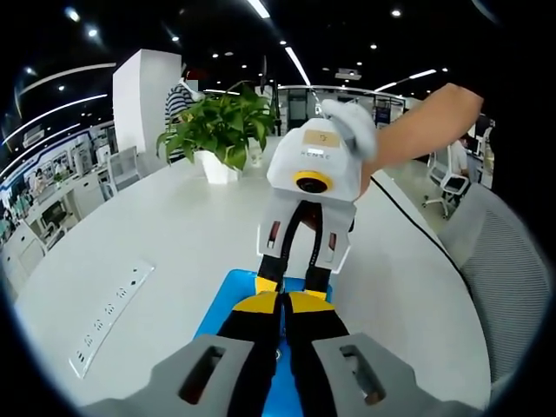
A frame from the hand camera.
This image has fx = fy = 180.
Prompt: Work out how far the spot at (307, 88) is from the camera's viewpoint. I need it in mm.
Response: 5067mm, roughly.

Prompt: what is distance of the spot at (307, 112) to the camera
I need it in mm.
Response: It's 5457mm away.

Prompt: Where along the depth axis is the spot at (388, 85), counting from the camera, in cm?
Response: Around 417.7cm.

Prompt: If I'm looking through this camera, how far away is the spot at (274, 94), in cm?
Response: It's about 176.8cm away.

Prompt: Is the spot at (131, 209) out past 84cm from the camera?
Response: No.

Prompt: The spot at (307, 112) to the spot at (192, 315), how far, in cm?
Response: Estimated: 631.2cm.

